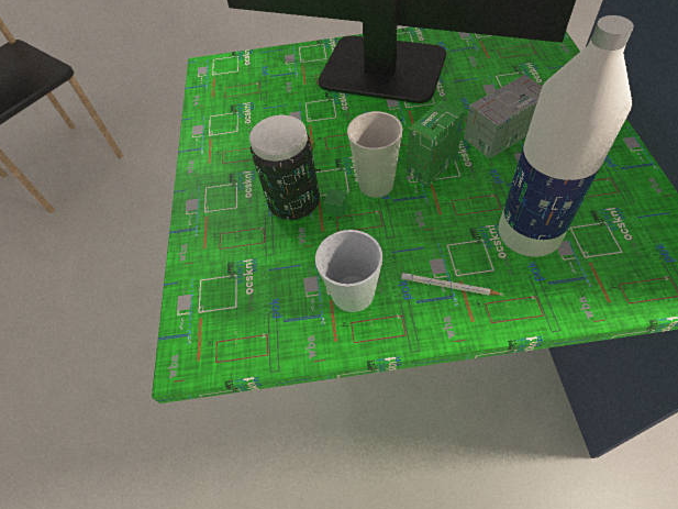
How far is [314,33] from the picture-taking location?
8.721 feet

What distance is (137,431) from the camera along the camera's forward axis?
151.1 cm

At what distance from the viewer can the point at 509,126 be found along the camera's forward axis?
73.3 cm

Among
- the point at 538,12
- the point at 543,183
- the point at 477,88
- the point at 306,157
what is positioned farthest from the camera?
the point at 477,88

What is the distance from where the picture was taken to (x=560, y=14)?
73.4cm

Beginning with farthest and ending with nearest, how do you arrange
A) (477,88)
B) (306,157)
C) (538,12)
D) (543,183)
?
1. (477,88)
2. (538,12)
3. (306,157)
4. (543,183)

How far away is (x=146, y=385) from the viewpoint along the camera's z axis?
1594 mm

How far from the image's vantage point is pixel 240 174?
795mm

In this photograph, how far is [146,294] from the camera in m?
1.793

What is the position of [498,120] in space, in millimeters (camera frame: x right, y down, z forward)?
(239, -201, 716)

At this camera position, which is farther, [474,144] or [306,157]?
[474,144]

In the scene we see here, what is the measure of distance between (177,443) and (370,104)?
3.896 feet

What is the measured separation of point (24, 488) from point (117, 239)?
917 mm

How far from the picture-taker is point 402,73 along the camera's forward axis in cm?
89.3

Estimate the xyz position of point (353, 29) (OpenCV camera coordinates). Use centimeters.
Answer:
(8.0, -125.1, 265.2)

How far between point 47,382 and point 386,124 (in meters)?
1.539

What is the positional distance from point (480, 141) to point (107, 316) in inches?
59.64

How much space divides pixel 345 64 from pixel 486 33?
0.265 m

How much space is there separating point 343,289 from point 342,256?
0.074m

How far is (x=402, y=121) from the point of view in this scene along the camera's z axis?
83.4 cm

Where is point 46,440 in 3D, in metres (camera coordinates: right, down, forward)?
(-0.920, 0.585, 1.520)
